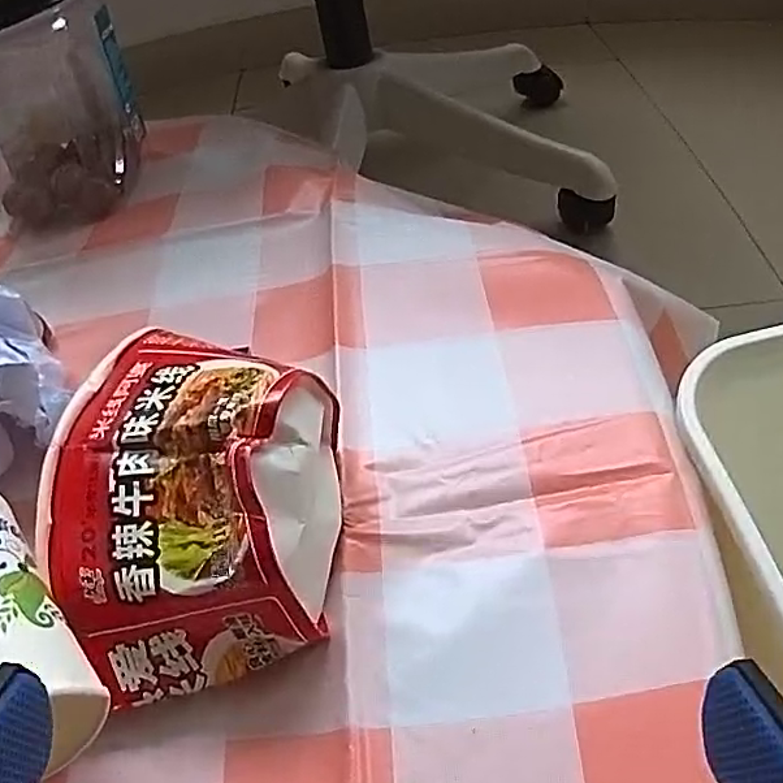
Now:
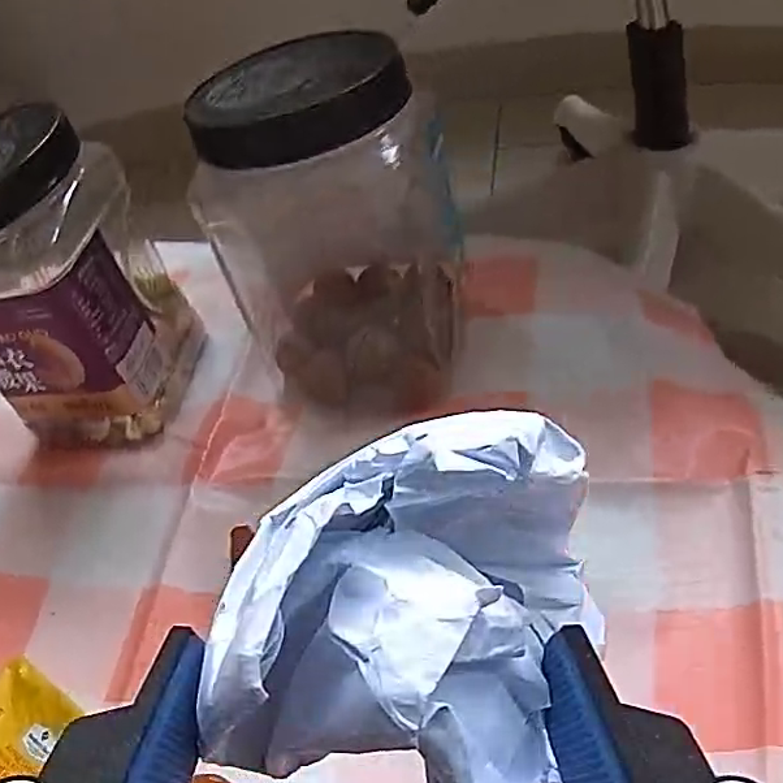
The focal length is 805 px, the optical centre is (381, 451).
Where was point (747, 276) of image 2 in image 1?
[444, 174]
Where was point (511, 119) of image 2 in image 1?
[248, 82]
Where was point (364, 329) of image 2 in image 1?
[62, 167]
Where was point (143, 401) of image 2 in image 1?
out of view
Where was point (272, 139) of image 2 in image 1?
out of view
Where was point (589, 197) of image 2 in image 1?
[290, 115]
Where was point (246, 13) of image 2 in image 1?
hidden
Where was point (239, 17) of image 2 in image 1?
hidden
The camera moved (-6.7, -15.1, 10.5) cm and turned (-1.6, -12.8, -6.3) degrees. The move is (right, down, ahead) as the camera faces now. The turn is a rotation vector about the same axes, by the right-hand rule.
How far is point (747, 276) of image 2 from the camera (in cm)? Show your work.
Match in image 1: (444, 174)
Lens distortion: too large to triangulate
Depth by eye: about 75.1 cm
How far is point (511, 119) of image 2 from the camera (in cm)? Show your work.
Match in image 1: (248, 82)
Lens distortion: too large to triangulate
Depth by eye: about 107.6 cm
